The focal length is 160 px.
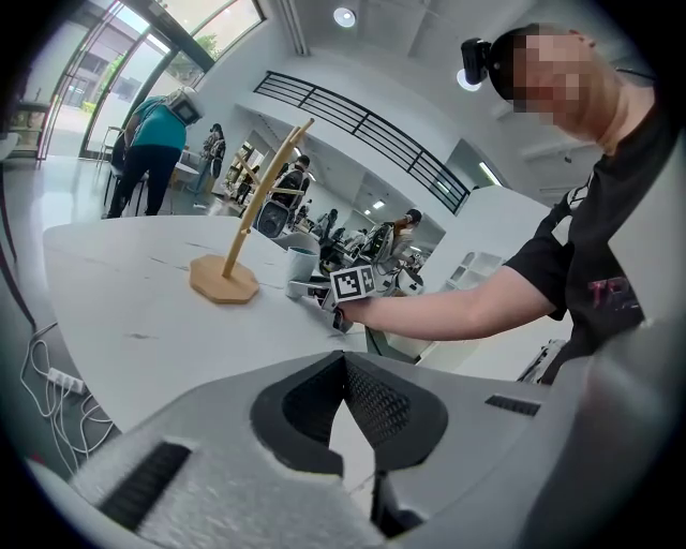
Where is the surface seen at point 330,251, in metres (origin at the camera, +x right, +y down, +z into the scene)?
(-0.224, -0.392, 2.964)

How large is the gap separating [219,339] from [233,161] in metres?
5.720

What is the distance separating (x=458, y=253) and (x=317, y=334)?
9.902 feet

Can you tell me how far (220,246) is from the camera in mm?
401

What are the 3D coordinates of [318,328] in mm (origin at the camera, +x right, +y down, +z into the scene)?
(-59, 139, 385)

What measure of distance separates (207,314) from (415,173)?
4229mm

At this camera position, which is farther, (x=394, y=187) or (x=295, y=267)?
(x=394, y=187)

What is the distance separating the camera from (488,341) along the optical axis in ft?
4.418

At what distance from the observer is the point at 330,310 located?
0.349 metres

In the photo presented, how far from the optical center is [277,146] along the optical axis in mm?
4282

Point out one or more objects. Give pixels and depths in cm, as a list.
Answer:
- cup (300, 270): 39.4 cm
- wooden mug tree (241, 232): 27.5 cm

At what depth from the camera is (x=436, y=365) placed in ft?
5.109

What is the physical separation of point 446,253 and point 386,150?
2.598 metres

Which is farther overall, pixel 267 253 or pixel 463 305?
pixel 267 253

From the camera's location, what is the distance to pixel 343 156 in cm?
320.6

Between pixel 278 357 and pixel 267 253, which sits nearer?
pixel 278 357

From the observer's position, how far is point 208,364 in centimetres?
16.2

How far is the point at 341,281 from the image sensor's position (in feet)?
1.100
